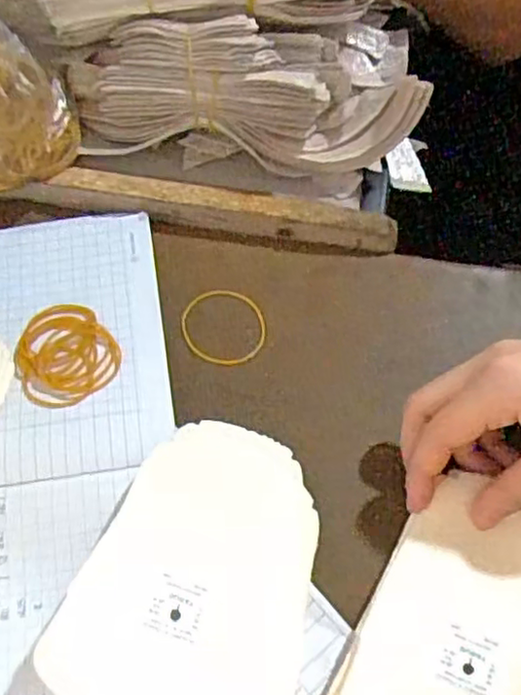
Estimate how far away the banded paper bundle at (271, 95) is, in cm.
44.7
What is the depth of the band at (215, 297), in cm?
39.9
